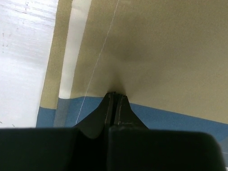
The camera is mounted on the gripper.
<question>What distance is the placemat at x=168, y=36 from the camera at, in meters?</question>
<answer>0.107 meters</answer>
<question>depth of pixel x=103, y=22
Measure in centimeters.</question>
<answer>10.1 centimeters</answer>
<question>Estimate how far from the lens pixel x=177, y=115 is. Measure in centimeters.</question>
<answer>16.6 centimeters</answer>
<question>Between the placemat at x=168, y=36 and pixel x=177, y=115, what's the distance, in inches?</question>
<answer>3.5 inches</answer>
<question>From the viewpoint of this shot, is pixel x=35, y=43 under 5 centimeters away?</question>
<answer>No</answer>
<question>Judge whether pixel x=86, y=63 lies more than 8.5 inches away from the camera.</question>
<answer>No</answer>
